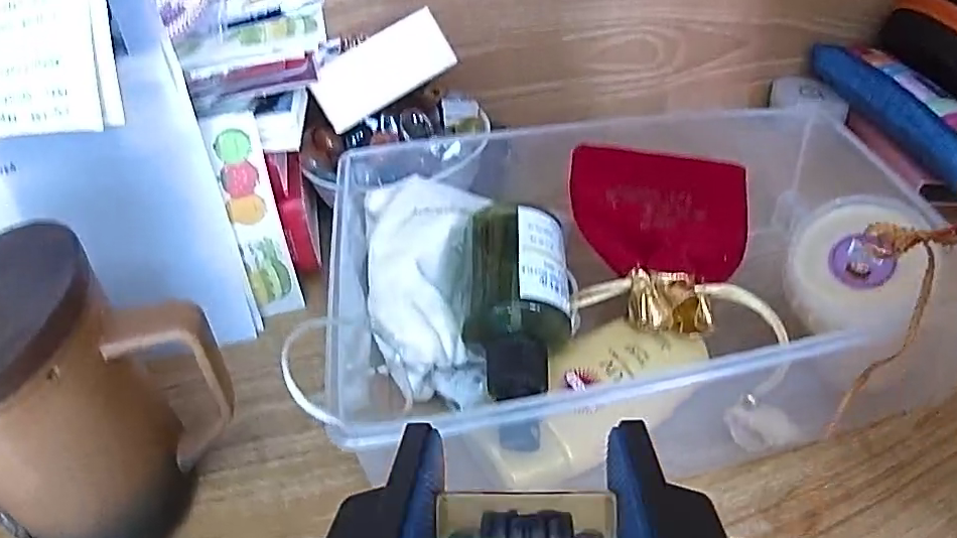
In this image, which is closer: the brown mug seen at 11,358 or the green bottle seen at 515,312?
That would be the brown mug.
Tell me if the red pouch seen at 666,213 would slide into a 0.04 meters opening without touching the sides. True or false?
false
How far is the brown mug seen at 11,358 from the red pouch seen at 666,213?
roughly 0.242 meters
